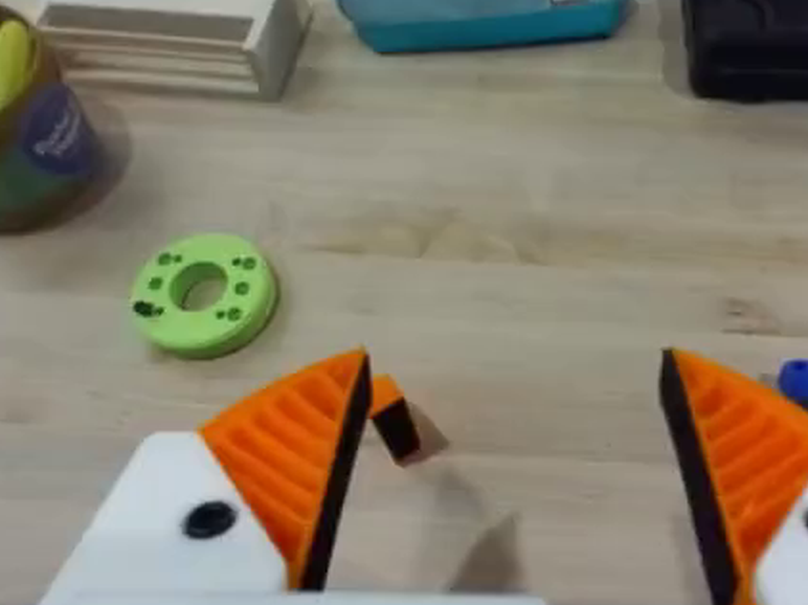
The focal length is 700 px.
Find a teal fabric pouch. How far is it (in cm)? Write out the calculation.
Pixel: (408, 20)
Endpoints: (353, 22), (619, 22)
Size in pixels = 619 - 353 = 266 px
Actual size ≈ 21.6 cm
Distance = focal length · actual size / size in pixels = 700 · 21.6 / 266 = 56.8 cm
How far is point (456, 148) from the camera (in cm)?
53.2
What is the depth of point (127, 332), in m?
0.464
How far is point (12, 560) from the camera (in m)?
0.400
